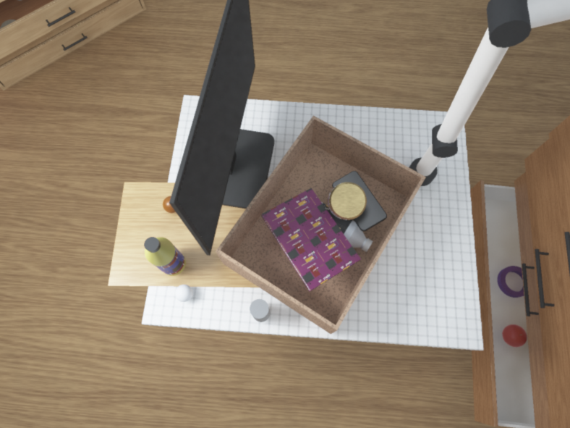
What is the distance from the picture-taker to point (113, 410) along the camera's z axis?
1.538m

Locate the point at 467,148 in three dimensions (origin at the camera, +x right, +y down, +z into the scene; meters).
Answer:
(0.839, -0.303, 1.909)

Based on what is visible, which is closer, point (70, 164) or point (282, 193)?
point (282, 193)

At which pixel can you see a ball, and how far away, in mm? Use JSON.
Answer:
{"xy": [184, 293], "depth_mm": 936}

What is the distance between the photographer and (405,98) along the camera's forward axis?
199.8 cm

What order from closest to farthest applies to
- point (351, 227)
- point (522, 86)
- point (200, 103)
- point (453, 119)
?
point (200, 103) < point (453, 119) < point (351, 227) < point (522, 86)

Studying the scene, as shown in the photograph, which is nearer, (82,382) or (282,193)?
(282,193)

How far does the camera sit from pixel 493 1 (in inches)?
23.32

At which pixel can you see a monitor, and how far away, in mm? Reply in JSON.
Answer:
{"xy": [222, 134], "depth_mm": 850}

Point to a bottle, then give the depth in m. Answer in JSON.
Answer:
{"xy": [164, 256], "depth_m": 0.866}

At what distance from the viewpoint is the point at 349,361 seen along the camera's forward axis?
5.243 ft

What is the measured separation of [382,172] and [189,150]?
1.762ft

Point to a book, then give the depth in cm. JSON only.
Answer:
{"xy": [310, 238], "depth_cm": 92.9}

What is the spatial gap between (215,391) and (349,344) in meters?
0.538

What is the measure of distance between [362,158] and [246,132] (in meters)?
0.317

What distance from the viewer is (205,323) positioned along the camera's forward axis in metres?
0.954

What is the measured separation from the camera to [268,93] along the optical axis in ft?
6.584

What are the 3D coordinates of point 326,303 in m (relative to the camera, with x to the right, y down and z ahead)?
(0.097, 0.206, 0.965)

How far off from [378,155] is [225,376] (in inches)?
41.96

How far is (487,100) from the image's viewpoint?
1.996m

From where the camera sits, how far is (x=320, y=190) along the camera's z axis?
106.1 centimetres
